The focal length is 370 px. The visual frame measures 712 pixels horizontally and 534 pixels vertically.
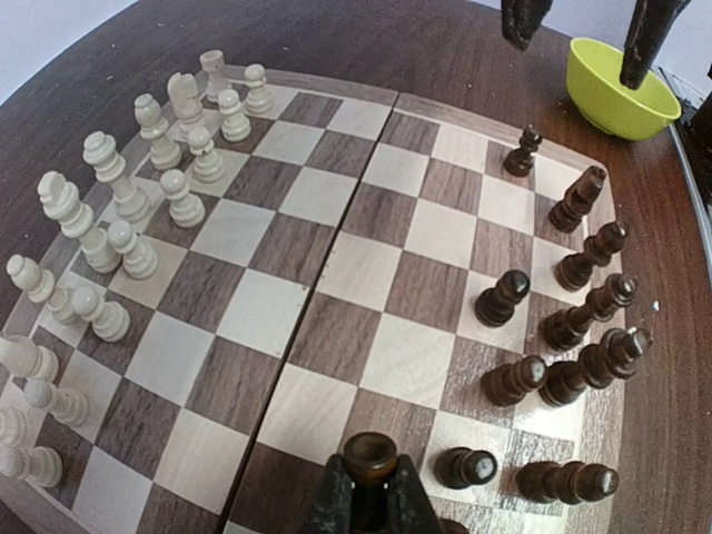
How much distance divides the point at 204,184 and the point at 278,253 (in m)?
0.059

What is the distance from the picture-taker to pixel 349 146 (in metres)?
0.186

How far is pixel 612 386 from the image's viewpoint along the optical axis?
134 millimetres

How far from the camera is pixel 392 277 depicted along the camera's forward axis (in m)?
0.151

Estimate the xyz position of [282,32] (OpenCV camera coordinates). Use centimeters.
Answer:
(-8.0, -23.2, 29.9)

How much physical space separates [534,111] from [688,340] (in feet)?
0.678

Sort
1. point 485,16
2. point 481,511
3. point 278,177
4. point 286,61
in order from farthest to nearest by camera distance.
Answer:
point 485,16
point 286,61
point 278,177
point 481,511

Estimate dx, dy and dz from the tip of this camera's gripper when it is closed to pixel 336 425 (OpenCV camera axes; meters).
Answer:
(-0.011, -0.002, 0.029)

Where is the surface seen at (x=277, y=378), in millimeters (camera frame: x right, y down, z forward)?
(-32, 37, 130)

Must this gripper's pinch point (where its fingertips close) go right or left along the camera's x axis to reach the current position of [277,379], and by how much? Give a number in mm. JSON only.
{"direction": "left", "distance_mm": 33}

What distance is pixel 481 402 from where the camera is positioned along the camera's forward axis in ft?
0.425

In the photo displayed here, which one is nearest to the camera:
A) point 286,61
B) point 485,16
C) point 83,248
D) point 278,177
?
point 83,248

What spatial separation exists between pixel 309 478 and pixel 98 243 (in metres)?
0.128

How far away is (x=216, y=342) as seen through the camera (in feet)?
0.436

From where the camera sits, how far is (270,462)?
0.114 m

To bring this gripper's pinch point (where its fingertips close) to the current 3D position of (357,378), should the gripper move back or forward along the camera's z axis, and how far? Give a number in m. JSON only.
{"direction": "forward", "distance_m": 0.038}

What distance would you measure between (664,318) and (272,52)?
1.176 feet

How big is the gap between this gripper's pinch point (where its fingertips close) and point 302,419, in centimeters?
3.7

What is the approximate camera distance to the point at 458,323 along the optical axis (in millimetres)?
144

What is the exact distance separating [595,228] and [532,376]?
0.371 feet

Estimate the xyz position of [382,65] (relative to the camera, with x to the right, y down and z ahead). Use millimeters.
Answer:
(13, -174, 275)

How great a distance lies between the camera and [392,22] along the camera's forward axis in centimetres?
32.2

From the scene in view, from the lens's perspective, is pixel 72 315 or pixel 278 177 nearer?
pixel 72 315

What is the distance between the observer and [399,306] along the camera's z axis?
0.146 meters

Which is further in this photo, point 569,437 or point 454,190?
point 454,190

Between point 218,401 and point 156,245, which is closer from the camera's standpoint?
point 218,401

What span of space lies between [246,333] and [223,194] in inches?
2.83
